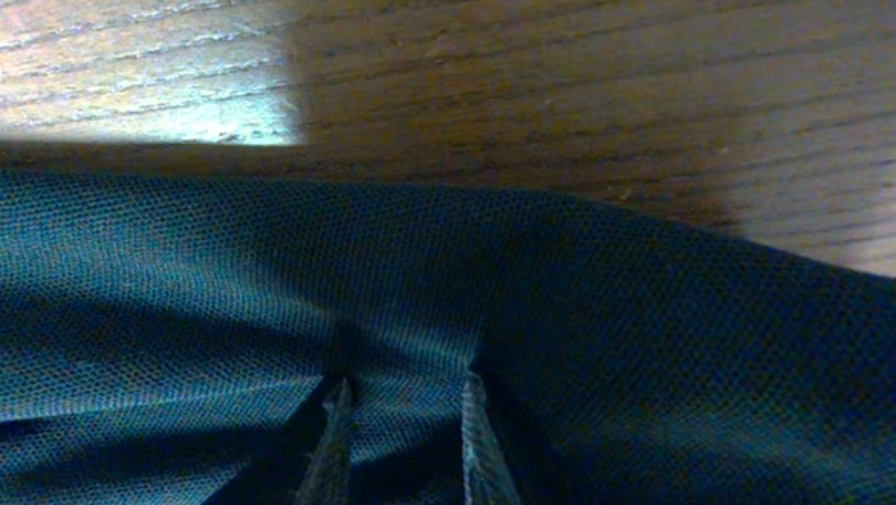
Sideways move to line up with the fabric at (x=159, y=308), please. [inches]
1.7in to the left

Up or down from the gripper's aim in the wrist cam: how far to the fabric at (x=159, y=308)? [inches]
0.8in up

